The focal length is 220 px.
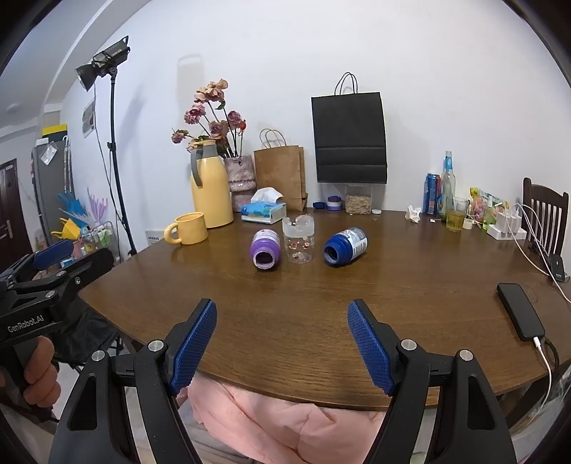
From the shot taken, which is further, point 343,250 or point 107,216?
point 107,216

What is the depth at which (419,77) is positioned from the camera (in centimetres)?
54.8

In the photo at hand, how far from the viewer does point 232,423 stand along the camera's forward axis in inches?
7.97

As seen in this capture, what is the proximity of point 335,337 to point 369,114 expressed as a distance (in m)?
0.67

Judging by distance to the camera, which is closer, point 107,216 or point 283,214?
point 283,214

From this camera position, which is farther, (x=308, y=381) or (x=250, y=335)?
(x=250, y=335)

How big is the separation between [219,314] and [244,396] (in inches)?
5.33

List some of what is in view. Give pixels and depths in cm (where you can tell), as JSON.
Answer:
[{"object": "round dark-brown wooden table", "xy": [286, 321], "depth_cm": 30.4}, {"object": "black phone", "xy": [520, 310]}, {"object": "blue plastic bottle", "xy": [345, 246], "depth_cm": 41.4}, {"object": "purple plastic bottle", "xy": [264, 248], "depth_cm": 41.9}]

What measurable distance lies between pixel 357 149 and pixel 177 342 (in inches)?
29.21

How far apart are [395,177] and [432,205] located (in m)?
0.19

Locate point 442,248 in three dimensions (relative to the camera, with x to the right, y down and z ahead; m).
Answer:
(0.419, 0.017, 0.461)

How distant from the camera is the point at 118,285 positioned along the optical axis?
1.358ft

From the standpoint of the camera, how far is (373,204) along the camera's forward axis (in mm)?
837

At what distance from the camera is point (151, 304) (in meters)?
0.35

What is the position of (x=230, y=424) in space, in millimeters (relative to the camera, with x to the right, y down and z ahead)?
(-65, 229, 201)

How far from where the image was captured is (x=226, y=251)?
55.3 centimetres

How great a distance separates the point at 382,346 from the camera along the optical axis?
75 millimetres

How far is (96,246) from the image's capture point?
135.9 cm
